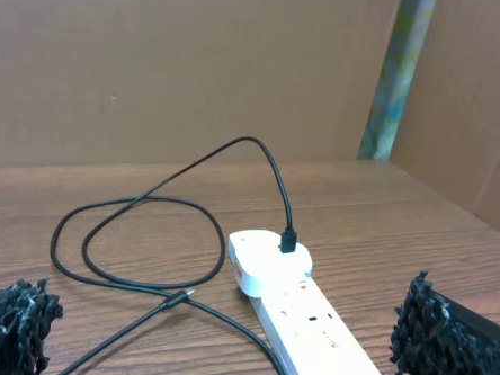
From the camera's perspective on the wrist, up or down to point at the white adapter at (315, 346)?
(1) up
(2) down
(2) down
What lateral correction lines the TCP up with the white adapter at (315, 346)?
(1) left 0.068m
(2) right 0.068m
(2) right 0.068m
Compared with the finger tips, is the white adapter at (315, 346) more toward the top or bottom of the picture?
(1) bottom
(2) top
(1) bottom
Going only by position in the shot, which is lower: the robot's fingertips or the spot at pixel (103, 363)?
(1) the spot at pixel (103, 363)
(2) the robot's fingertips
(1) the spot at pixel (103, 363)
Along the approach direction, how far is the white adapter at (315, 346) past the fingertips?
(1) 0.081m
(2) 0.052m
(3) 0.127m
(3) 0.127m
